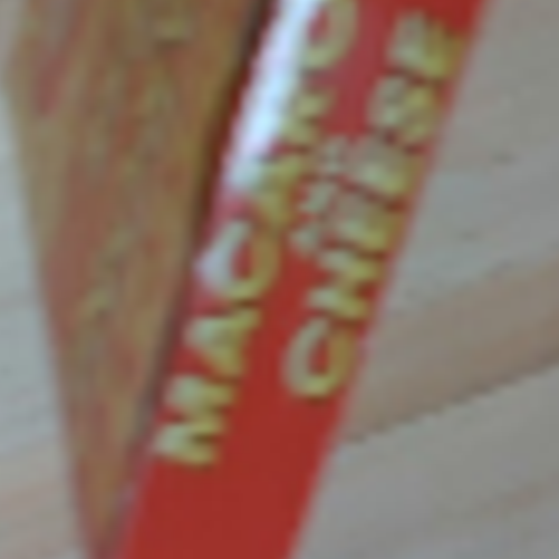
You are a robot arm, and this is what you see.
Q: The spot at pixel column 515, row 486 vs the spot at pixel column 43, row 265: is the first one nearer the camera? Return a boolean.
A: false
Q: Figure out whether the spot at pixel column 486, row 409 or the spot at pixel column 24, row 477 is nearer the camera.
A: spot at pixel column 24, row 477
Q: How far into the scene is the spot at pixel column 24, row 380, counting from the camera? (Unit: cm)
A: 37.3
